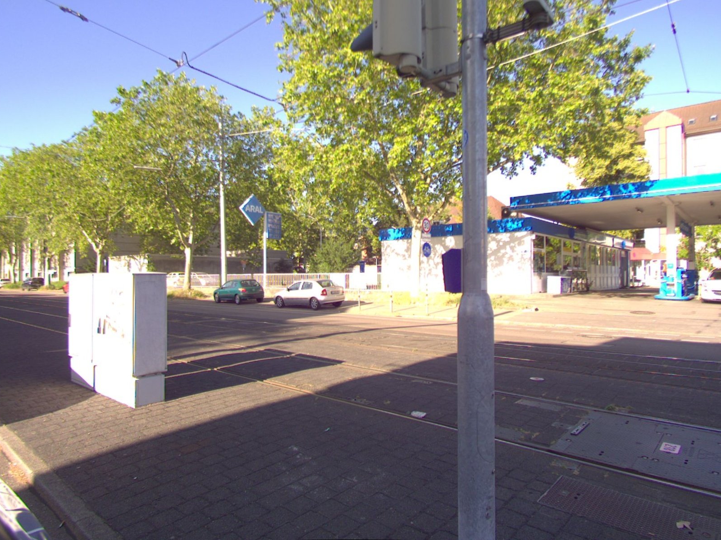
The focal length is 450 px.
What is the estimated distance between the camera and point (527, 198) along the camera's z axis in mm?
22718

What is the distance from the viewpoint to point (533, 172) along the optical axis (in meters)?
20.6

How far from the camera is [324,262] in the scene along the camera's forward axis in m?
32.3

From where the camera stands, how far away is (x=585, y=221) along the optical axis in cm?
2871

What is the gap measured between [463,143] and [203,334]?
9.93 meters

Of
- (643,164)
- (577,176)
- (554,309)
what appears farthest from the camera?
(577,176)

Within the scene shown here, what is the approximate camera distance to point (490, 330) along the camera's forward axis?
12.1 meters

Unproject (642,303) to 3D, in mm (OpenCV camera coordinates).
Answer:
(11826, 1374, 19005)

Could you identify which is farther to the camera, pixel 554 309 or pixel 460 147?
pixel 554 309

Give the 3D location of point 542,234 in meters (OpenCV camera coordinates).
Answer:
(9.74, -1.84, 24.21)

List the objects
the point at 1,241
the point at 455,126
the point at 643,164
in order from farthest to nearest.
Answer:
the point at 1,241 → the point at 643,164 → the point at 455,126

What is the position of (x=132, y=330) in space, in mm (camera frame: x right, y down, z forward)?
(-2347, 608, 4597)

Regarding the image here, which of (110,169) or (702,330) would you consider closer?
(702,330)

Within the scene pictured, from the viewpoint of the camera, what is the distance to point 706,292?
1924 cm

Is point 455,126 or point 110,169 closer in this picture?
point 455,126

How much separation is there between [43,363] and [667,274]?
5476 cm

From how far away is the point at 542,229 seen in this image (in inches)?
939

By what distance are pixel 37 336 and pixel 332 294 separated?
12.4 m

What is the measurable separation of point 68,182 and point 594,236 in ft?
138

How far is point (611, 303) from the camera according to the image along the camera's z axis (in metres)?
18.7

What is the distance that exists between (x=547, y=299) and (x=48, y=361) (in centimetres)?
1972

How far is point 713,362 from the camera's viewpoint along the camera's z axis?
6803 millimetres

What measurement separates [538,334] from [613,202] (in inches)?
528
